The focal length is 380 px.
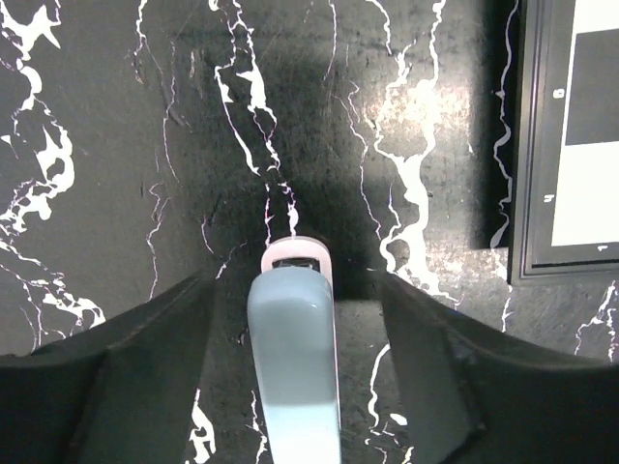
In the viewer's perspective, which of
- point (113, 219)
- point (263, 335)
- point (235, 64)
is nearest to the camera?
point (263, 335)

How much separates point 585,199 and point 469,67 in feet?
0.210

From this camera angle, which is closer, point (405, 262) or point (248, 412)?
point (405, 262)

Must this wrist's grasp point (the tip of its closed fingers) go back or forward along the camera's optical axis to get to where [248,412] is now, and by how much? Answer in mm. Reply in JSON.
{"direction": "forward", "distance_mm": 45}

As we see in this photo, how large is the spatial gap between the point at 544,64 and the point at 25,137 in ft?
0.658

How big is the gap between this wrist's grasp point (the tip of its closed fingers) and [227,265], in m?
0.039

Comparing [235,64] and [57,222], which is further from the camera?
[57,222]

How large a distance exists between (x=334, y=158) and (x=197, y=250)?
7.3cm

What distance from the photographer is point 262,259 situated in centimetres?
16.7

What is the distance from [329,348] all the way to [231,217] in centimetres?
7.1

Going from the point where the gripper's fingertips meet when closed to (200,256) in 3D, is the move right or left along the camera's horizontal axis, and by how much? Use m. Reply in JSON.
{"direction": "left", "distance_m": 0.044}

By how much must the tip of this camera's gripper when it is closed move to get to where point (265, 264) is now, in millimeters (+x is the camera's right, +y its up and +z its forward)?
(-14, 5, 18)

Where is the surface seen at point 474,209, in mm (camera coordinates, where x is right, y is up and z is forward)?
(72, 11, 157)

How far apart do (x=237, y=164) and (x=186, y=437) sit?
0.101 m

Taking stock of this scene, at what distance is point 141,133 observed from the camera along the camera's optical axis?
156 mm

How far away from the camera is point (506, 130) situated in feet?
0.483

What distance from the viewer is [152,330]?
0.088m

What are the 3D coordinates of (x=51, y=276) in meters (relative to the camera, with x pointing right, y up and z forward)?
(-0.119, -0.020, 0.178)

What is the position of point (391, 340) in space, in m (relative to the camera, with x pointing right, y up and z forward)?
(0.031, -0.037, 0.134)

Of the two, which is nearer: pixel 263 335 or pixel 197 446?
pixel 263 335

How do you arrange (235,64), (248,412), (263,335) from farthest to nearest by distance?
(248,412) > (235,64) > (263,335)

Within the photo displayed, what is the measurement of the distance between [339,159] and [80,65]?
0.362 ft

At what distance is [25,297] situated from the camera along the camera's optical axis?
7.15 inches

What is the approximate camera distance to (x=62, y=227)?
17.0 centimetres

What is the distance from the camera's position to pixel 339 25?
0.140 m

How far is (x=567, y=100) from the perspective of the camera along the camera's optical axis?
12.5cm

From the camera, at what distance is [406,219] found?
0.160 metres
